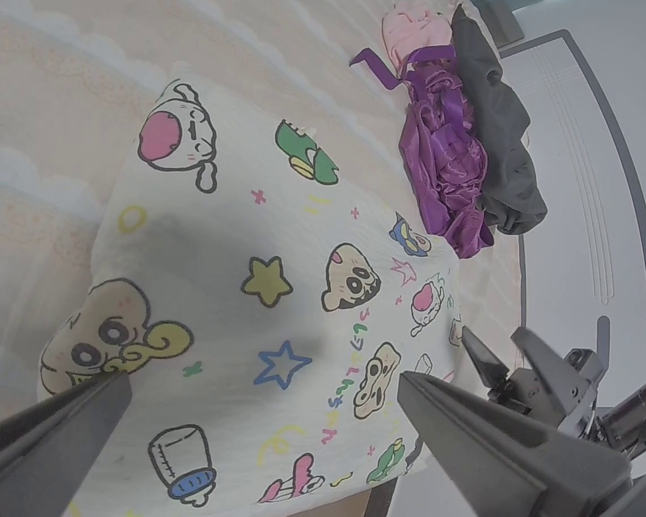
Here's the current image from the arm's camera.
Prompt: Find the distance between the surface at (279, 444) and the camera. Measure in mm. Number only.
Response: 124

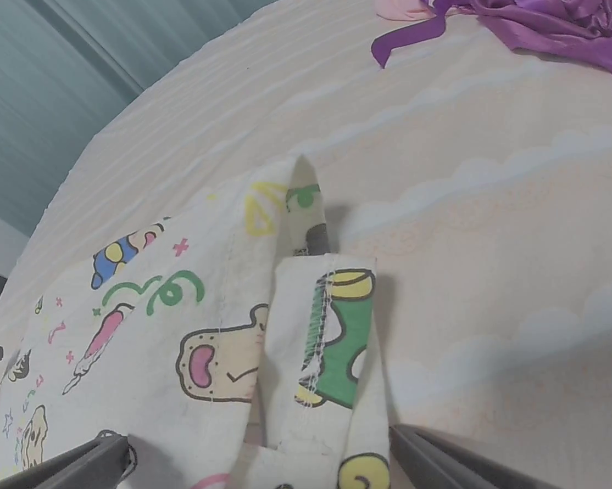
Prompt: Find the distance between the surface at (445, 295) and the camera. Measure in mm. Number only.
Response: 102

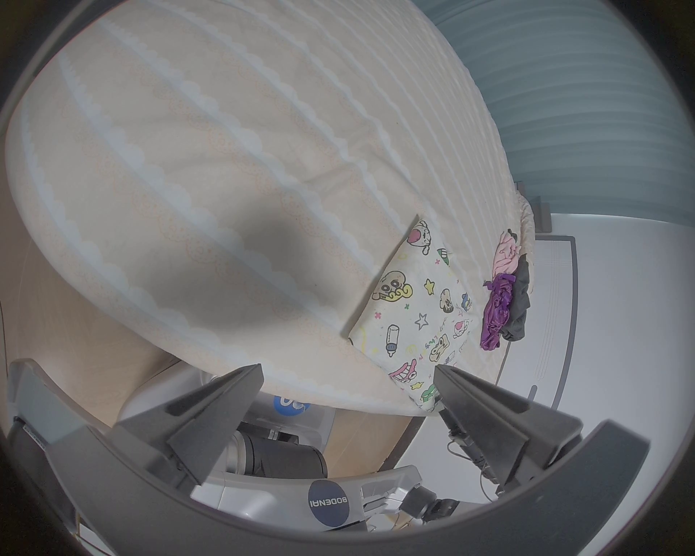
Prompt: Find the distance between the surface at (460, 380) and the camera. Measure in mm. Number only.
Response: 69

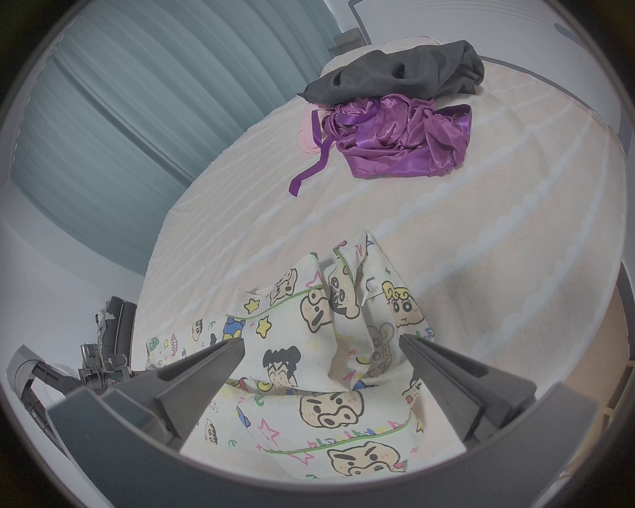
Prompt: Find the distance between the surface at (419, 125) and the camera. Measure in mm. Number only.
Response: 181

